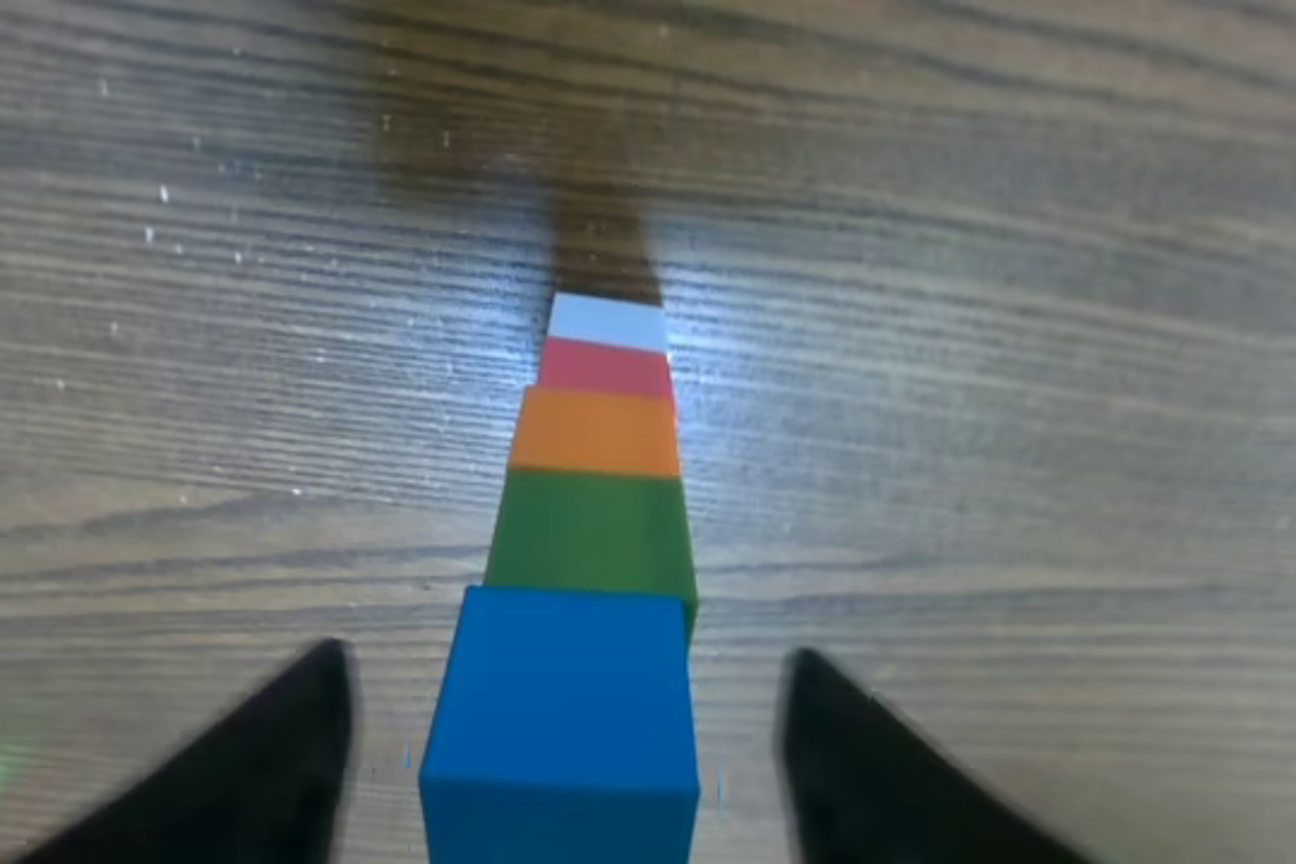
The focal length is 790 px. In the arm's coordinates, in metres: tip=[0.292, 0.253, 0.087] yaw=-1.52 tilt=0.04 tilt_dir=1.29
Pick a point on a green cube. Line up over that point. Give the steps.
Green cube: pixel (594, 536)
Going straight down, the gripper lands at: (586, 369)
Error right in the image: about 0.004 m
Error up in the image: about 0.014 m, after correcting for the viewing angle (in raw pixels, the point is below the landing spot)
Image right, in the arm's axes = (cos(yaw), sin(yaw)) = (cos(-1.52), sin(-1.52)) = (0.051, -0.999)
Image up, in the arm's axes = (-sin(yaw), cos(yaw)) = (0.999, 0.051)
Move = error right * image right + error up * image up = 0.004 * (0.051, -0.999) + 0.014 * (0.999, 0.051) = (0.014, -0.003) m
Target = tip + move = (0.292, 0.253) + (0.014, -0.003) = (0.306, 0.250) m
Length of the move = sqrt(0.014^2 + (-0.003)^2) = 0.014 m
Lined up to begin with (within 0.02 m)? 0.014 < 0.02, so yes
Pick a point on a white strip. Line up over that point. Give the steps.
White strip: pixel (608, 322)
Going straight down, the gripper lands at: (586, 369)
Error right in the image: about 0.005 m
Error up in the image: about 0.017 m
Image right, in the arm's axes = (cos(yaw), sin(yaw)) = (cos(-1.52), sin(-1.52)) = (0.051, -0.999)
Image up, in the arm's axes = (-sin(yaw), cos(yaw)) = (0.999, 0.051)
Move = error right * image right + error up * image up = 0.005 * (0.051, -0.999) + 0.017 * (0.999, 0.051) = (0.017, -0.004) m
Target = tip + move = (0.292, 0.253) + (0.017, -0.004) = (0.309, 0.249) m
Length of the move = sqrt(0.017^2 + (-0.004)^2) = 0.017 m
Lined up to begin with (within 0.02 m)? 0.017 < 0.02, so yes
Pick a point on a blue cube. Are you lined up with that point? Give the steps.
Blue cube: pixel (560, 747)
Going straight down, the gripper lands at: (586, 369)
Error right in the image: about 0.001 m
Error up in the image: about 0.012 m, after correcting for the viewing angle (in raw pixels, the point is below the landing spot)
Image right, in the arm's axes = (cos(yaw), sin(yaw)) = (cos(-1.52), sin(-1.52)) = (0.051, -0.999)
Image up, in the arm's axes = (-sin(yaw), cos(yaw)) = (0.999, 0.051)
Move = error right * image right + error up * image up = 0.001 * (0.051, -0.999) + 0.012 * (0.999, 0.051) = (0.012, 0.000) m
Target = tip + move = (0.292, 0.253) + (0.012, 0.000) = (0.304, 0.253) m
Length of the move = sqrt(0.012^2 + 0.000^2) = 0.012 m
Lined up (within 0.02 m)? 0.012 < 0.02, so yes
